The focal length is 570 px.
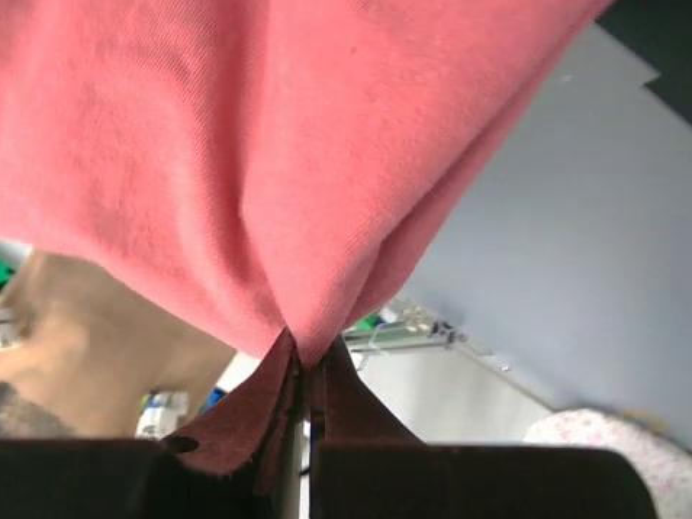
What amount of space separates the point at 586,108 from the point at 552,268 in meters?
0.170

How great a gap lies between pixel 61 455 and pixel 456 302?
1.782 feet

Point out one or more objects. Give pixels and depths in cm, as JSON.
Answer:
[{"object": "cloth", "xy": [221, 108], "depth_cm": 13.0}]

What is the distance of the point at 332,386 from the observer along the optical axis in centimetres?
9.7

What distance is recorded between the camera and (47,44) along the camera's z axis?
13.5cm

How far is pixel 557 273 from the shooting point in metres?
0.411

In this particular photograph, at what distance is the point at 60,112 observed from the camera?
0.136 m

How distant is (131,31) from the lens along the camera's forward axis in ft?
0.423

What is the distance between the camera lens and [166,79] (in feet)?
0.423

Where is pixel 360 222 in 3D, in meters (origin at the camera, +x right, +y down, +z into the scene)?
(0.003, -0.007, 0.111)

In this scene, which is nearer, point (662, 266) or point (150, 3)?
point (150, 3)

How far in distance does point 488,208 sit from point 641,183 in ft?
0.351

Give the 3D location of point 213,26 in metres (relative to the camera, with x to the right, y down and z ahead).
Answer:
(-0.030, -0.052, 0.128)

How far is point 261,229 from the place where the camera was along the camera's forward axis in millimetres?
130

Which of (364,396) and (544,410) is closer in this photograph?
(364,396)

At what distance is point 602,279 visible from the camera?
1.270 feet

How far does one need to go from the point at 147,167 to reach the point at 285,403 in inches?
2.97

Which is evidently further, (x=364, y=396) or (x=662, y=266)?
(x=662, y=266)
